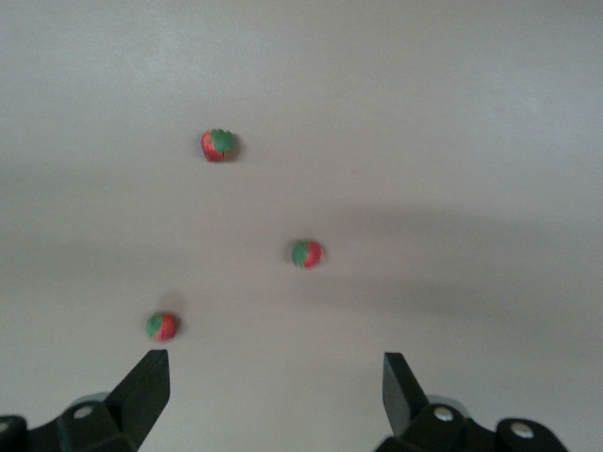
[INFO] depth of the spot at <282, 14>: 14 in
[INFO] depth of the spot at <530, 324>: 17 in
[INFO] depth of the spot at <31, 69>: 14 in
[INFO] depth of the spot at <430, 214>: 16 in
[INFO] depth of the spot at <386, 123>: 15 in
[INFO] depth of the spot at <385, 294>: 17 in
